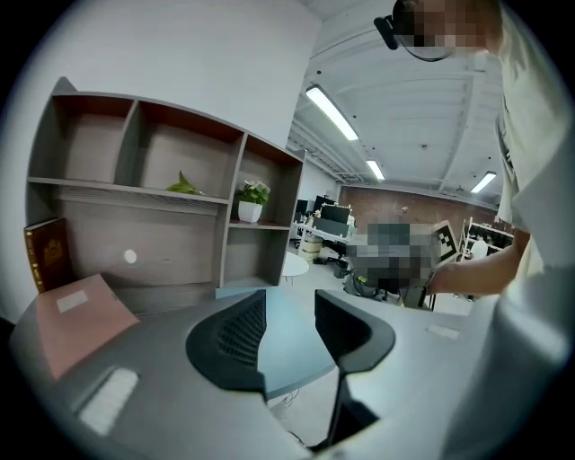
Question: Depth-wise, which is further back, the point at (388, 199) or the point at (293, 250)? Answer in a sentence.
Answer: The point at (388, 199) is further.

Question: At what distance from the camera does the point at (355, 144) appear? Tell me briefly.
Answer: 2.54m.

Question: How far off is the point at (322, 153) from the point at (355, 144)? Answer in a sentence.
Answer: I get 1.09m.

